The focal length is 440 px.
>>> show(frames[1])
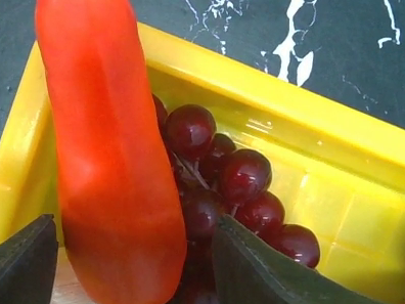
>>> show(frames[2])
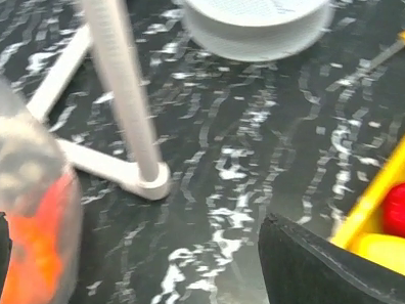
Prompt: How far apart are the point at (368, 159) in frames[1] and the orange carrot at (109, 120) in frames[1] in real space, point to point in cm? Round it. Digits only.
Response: 11

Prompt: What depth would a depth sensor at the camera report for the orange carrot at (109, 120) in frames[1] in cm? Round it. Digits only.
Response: 11

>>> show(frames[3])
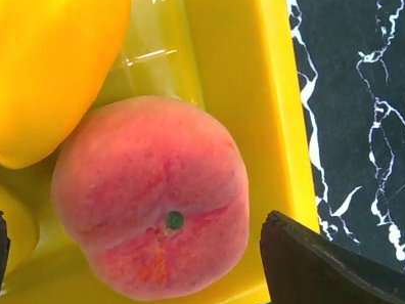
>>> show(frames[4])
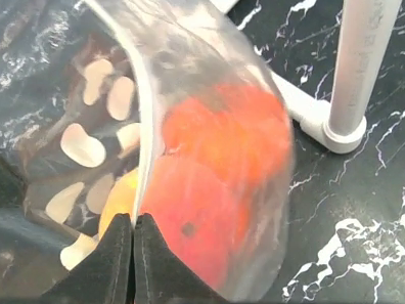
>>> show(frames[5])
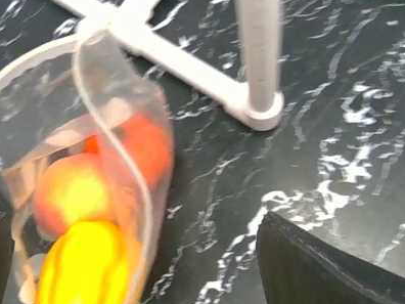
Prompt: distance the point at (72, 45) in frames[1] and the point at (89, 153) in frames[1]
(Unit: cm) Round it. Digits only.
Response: 3

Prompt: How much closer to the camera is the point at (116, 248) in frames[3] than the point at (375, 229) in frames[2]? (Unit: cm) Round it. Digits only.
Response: 31

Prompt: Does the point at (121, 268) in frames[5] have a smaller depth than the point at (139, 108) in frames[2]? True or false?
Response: True

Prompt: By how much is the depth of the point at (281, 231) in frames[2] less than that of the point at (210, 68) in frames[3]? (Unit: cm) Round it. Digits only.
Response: 7

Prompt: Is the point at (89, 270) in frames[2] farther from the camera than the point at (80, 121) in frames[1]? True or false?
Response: True

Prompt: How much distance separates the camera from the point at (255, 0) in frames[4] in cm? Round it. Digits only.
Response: 50

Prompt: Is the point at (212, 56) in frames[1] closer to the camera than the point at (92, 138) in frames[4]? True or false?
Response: True

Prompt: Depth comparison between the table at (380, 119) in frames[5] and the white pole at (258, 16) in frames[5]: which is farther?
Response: table

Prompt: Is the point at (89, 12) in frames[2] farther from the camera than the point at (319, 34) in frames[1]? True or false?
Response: True

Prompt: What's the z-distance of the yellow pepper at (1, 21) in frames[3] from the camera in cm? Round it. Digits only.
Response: 12

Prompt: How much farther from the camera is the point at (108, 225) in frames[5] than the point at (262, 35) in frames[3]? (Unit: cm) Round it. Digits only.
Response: 15

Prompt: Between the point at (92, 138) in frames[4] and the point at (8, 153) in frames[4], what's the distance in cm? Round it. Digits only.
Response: 4

